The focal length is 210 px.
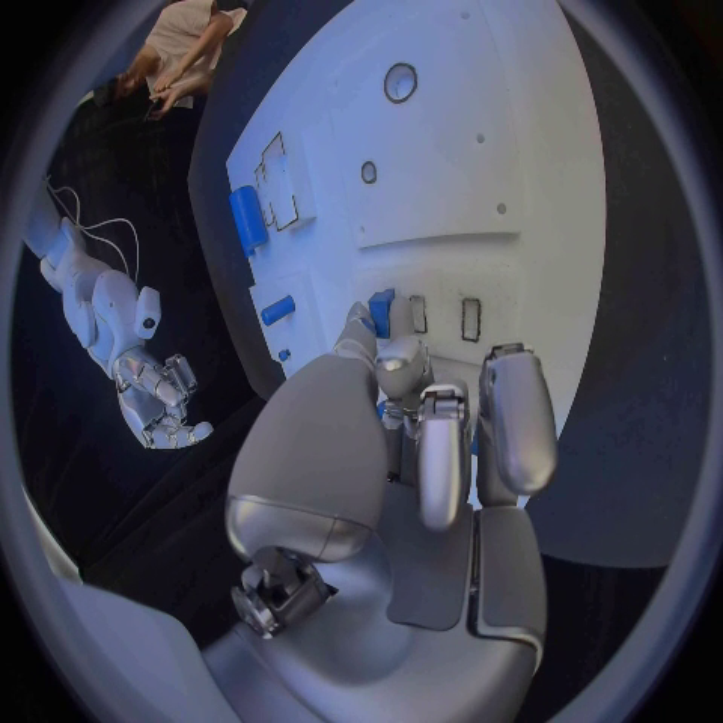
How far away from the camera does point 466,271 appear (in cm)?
10.7

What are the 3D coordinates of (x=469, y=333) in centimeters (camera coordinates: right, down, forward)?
(6.6, -1.5, 12.0)

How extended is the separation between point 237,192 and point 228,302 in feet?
0.823

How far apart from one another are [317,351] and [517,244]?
194mm

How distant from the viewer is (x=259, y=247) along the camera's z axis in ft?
0.721

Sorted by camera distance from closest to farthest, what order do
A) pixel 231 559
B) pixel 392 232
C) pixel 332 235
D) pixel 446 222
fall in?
pixel 446 222 → pixel 392 232 → pixel 332 235 → pixel 231 559

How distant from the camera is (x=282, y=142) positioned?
0.122m

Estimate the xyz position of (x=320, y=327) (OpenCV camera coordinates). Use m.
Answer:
(-0.046, -0.029, 0.209)

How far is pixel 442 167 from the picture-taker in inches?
3.46

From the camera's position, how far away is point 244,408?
41.30 inches

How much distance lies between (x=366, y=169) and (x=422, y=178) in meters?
0.039

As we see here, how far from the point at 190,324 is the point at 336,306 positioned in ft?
2.626

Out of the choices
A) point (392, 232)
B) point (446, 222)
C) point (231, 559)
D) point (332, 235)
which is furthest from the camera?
point (231, 559)

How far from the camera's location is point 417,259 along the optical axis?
0.409 ft

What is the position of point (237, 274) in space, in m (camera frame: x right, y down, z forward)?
(-0.213, -0.118, 0.294)

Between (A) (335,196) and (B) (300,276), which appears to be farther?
(B) (300,276)

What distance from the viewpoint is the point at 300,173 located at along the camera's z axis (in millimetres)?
139

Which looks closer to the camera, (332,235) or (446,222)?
(446,222)

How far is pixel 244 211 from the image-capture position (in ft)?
0.571

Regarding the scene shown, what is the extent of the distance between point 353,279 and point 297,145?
0.107 meters

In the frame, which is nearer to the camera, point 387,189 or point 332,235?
point 387,189

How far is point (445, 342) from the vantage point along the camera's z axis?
13.2 cm

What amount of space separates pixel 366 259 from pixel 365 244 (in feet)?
0.040
